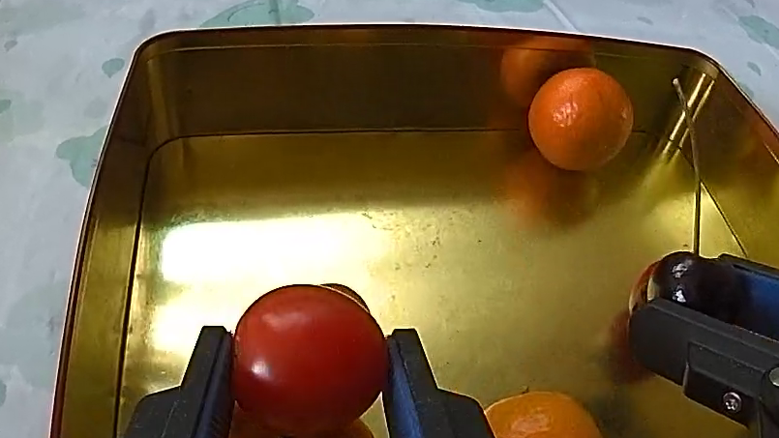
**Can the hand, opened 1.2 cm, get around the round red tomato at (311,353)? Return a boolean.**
false

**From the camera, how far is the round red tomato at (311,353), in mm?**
approx. 101 mm

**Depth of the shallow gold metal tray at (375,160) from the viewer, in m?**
approx. 0.226 m

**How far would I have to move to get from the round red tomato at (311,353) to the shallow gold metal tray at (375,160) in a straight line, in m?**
approx. 0.134 m

